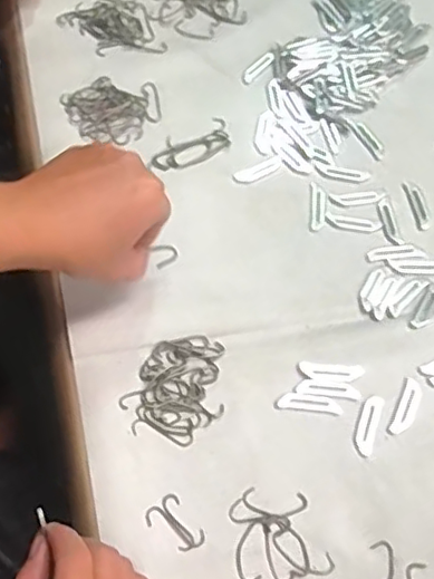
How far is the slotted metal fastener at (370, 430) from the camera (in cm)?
43.6
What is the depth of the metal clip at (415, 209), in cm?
50.4
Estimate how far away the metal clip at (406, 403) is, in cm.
44.0
